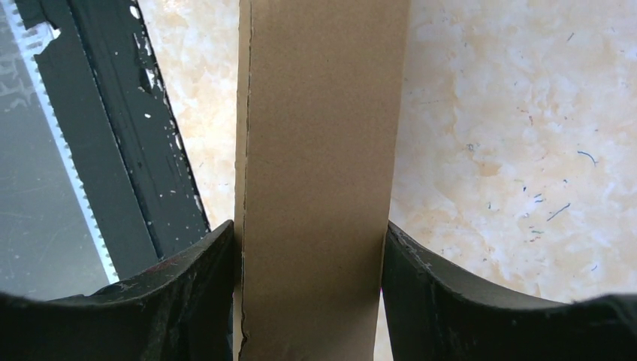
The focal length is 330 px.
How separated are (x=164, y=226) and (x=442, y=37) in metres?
0.323

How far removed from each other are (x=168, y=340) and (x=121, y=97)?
1.032ft

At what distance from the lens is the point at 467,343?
6.2 centimetres

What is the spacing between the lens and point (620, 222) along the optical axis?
0.294 m

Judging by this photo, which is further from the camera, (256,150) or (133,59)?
(133,59)

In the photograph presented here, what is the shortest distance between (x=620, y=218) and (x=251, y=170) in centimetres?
35.5

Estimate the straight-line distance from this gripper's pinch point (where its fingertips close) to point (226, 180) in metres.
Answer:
0.197

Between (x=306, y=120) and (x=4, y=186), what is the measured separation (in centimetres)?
40.8

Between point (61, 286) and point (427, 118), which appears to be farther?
point (61, 286)

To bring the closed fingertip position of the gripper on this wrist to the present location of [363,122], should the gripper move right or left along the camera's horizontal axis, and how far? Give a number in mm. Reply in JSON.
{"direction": "right", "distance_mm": 19}

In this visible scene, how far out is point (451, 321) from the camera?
0.228 feet

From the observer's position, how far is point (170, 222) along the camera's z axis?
335mm

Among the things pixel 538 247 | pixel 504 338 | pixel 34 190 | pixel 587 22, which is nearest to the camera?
pixel 504 338

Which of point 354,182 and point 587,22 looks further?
point 587,22

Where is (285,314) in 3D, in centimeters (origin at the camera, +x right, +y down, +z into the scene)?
(-1.1, 4.6, 11.2)

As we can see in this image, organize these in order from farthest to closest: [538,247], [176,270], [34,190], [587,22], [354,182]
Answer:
[34,190], [538,247], [587,22], [354,182], [176,270]

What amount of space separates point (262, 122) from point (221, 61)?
0.779ft

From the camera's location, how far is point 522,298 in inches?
2.73

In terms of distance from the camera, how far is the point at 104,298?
0.212 feet

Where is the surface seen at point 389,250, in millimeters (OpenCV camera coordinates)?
(27, 26, 124)

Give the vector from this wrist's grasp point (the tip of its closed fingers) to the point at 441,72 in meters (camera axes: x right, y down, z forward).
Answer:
(0.112, -0.118, 0.137)

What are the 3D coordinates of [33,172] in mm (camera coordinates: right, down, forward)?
(-299, -11, 336)

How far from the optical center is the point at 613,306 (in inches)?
1.42

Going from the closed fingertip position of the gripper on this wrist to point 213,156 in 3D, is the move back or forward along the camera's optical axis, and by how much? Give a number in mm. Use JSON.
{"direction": "forward", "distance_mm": 172}

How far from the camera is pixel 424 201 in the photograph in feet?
1.010

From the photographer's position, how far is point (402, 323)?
108mm

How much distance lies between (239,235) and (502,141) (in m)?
0.266
